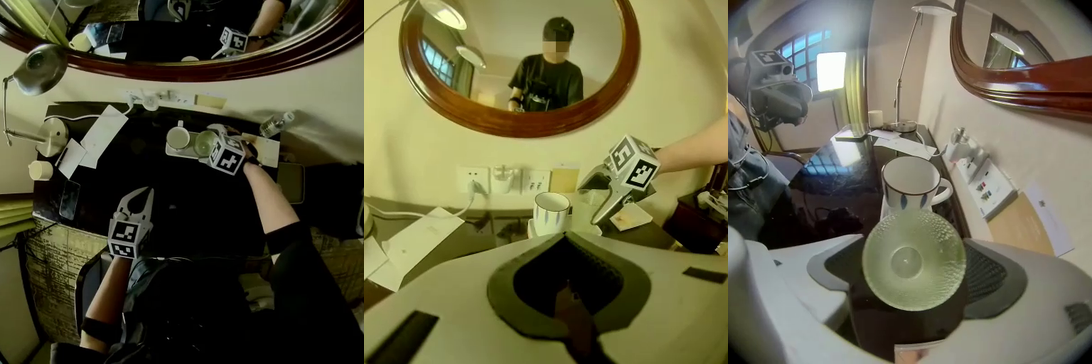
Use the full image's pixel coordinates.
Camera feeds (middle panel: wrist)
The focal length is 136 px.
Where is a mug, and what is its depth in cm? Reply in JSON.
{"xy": [549, 212], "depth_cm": 26.1}
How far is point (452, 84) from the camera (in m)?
0.265
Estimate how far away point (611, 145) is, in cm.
49.9
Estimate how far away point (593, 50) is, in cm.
36.1
